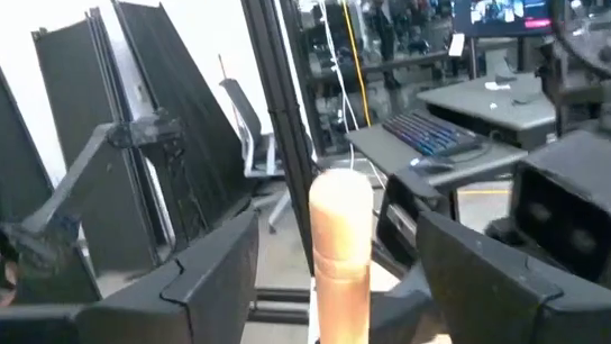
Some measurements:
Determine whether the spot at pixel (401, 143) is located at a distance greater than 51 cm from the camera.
Yep

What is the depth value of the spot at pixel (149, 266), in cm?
About 276.5 cm from the camera.

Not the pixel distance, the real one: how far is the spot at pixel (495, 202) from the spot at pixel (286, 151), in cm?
My estimate is 232.1 cm.

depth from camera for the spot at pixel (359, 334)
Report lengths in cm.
The depth is 12.3 cm.

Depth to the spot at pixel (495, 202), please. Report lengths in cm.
The depth is 242.9 cm.

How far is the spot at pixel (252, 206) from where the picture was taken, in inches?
Its depth is about 130.7 in.

